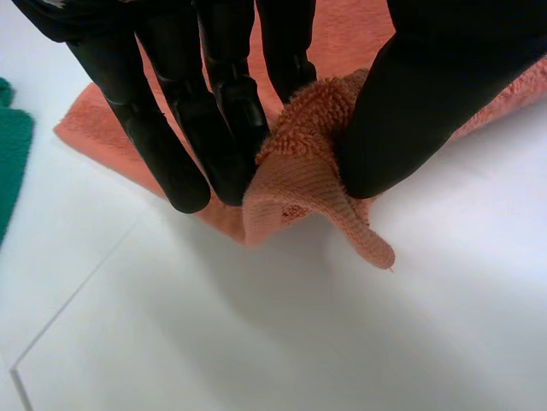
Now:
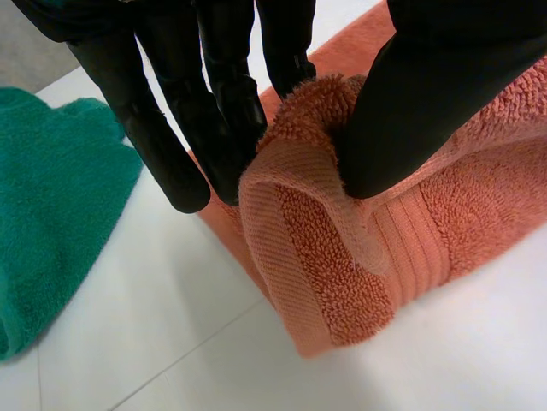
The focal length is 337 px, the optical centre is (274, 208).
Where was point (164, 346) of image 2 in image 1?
[88, 261]
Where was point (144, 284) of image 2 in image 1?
[60, 221]
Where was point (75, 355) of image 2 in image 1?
[14, 293]
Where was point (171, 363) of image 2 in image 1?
[97, 271]
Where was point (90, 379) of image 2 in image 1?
[32, 306]
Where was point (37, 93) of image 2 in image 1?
out of view
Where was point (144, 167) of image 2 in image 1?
[35, 126]
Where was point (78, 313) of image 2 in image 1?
[7, 262]
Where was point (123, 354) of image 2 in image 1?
[55, 278]
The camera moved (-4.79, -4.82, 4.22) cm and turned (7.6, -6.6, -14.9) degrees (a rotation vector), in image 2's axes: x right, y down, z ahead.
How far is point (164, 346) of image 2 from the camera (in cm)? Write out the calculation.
In image 1: (88, 261)
Lens distortion: small
With the camera's turn undone = (88, 261) rotated by (-7.6, 6.6, 14.9) degrees = (120, 260)
Shift in y = 260 − 346 = -86 px
Pixels from centre = 260 − 208 = 52 px
Depth = (focal length × move down − pixels from centre × move ahead) / shift = (337 × (-4.82) − 52 × 4.22) / (-86) = (-1624.34 − 219.44) / (-86) = -1843.78 / (-86) = 21.4 cm
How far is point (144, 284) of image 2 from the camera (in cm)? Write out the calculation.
In image 1: (60, 221)
Lens distortion: small
With the camera's turn undone = (60, 221) rotated by (-7.6, 6.6, 14.9) degrees = (108, 216)
Shift in y = 216 − 284 = -68 px
Pixels from centre = 216 − 208 = 8 px
Depth = (focal length × move down − pixels from centre × move ahead) / shift = (337 × (-4.82) − 8 × 4.22) / (-68) = (-1624.34 − 33.76) / (-68) = -1658.1 / (-68) = 24.4 cm
